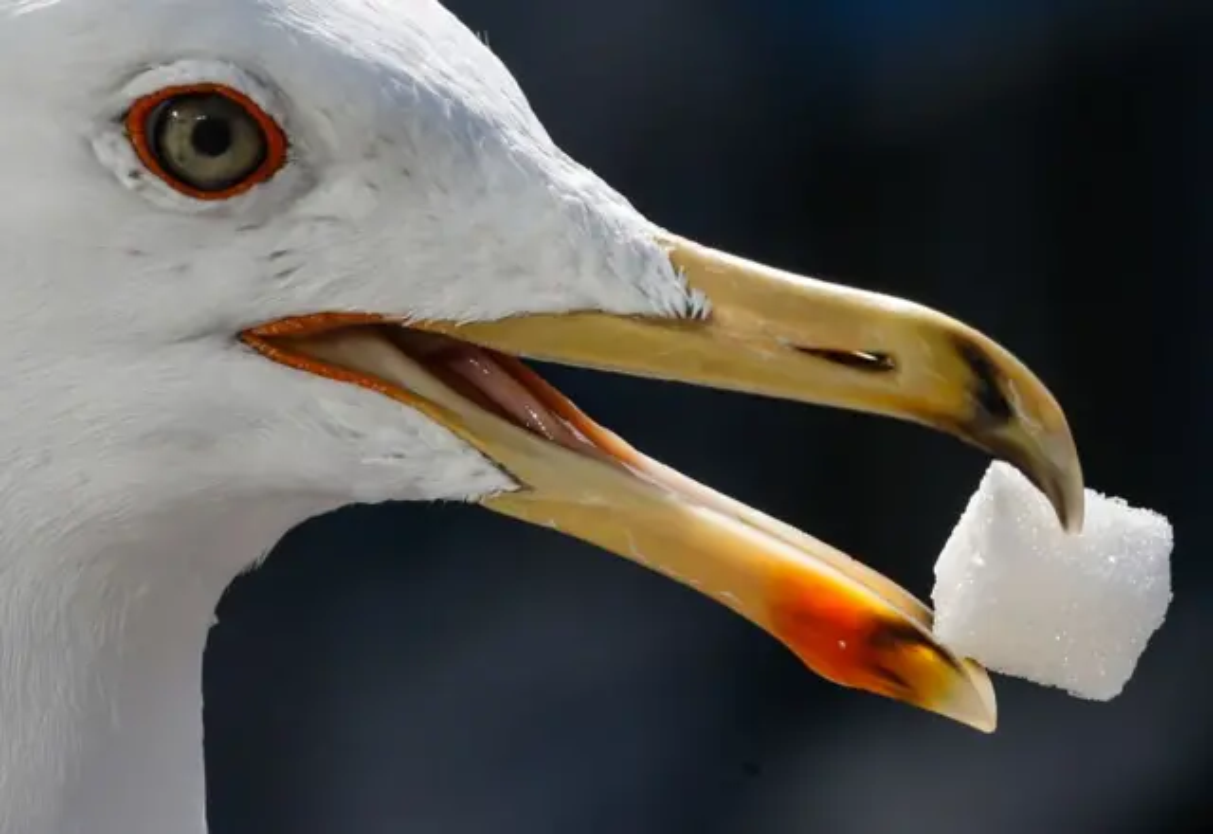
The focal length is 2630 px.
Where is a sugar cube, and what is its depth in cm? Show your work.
Position in the image: (1052, 586)
Opposite edges: (937, 562), (1164, 613)
Apparent size = sqrt((1164 - 937)^2 + (613 - 562)^2) = 233 px
Physical size: about 2.3 cm
Depth = focal length * physical size / apparent size = 2630 * 2.3 / 233 = 26.0 cm
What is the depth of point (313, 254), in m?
0.22
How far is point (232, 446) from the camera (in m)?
0.23
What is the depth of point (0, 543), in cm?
23.1
